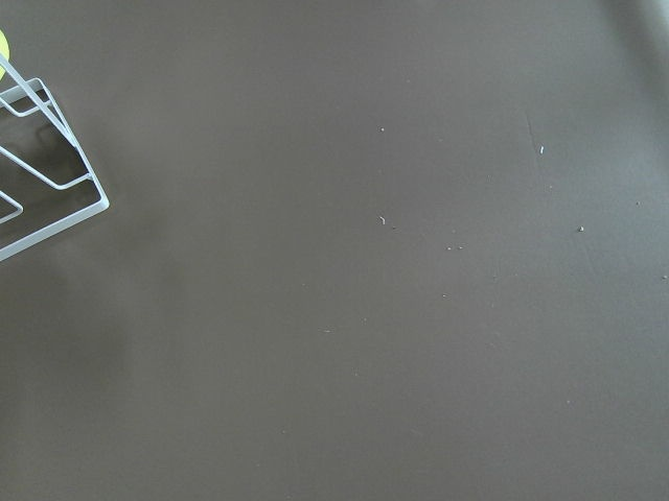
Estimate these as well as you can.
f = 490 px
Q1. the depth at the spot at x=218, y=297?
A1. approx. 0.382 m

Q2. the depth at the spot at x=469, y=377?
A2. approx. 0.382 m

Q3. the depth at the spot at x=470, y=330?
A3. approx. 0.392 m

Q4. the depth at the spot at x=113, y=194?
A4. approx. 0.399 m

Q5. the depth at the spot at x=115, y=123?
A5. approx. 0.416 m

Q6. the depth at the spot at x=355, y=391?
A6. approx. 0.371 m

